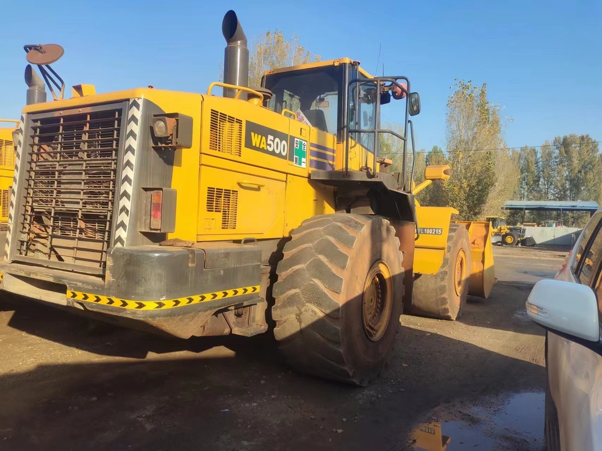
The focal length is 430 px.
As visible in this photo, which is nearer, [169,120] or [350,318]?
[169,120]

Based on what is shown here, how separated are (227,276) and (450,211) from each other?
4.95 meters

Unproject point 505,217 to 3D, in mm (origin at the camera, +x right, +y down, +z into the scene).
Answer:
(20664, -783, 43812)

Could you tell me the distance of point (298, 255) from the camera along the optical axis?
3.90 m

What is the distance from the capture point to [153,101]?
332cm

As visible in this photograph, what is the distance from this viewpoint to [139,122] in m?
3.19

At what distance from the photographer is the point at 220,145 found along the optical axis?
3639mm

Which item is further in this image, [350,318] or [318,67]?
[318,67]

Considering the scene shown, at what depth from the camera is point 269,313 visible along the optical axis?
4152 millimetres

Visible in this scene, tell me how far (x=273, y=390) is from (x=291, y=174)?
2.12 metres

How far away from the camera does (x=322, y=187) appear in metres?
5.13

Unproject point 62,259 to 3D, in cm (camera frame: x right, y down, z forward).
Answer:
(-198, 28, 361)

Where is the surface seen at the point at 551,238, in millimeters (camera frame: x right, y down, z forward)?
(19518, 1008, 33844)

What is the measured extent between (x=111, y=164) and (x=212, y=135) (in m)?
0.81

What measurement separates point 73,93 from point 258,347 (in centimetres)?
330

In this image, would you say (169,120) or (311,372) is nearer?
(169,120)

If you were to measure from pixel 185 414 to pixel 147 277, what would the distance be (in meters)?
1.32

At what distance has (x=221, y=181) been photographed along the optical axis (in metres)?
3.67

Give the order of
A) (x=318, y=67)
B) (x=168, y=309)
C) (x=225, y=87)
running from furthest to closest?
(x=318, y=67), (x=225, y=87), (x=168, y=309)

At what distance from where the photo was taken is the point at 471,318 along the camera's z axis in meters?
7.59

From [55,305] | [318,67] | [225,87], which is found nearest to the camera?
[55,305]

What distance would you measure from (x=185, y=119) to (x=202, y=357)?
8.91 ft

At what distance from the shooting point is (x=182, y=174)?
11.0 ft
